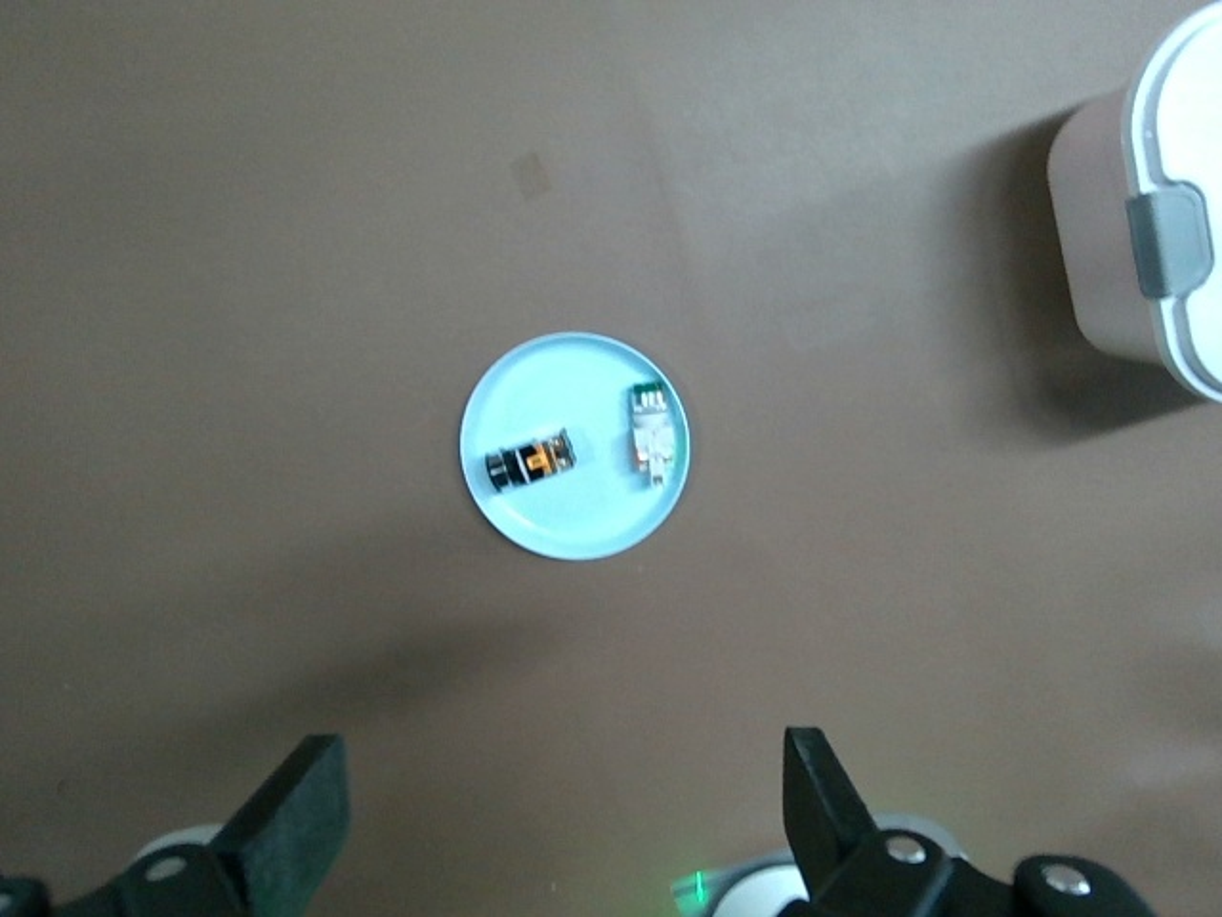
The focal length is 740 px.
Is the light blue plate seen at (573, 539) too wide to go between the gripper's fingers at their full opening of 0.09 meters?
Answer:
Yes.
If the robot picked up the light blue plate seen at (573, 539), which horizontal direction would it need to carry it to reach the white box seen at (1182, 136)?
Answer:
right
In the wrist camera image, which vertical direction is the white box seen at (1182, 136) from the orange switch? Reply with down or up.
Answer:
up
